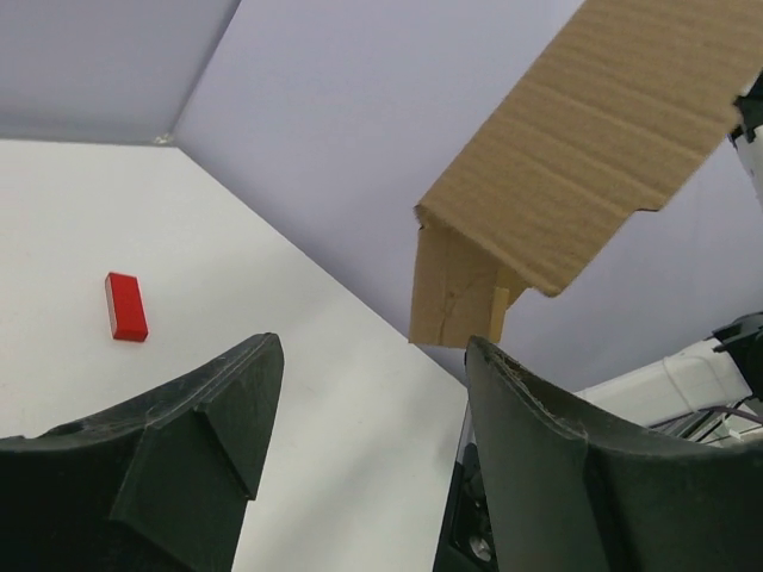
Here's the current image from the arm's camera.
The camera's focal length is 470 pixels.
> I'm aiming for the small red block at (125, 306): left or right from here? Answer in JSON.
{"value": "left"}
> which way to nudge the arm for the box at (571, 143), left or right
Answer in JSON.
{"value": "right"}
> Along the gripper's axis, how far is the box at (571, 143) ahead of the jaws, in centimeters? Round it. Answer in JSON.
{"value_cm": 2}
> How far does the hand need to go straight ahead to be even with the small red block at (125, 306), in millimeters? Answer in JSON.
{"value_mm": 193}
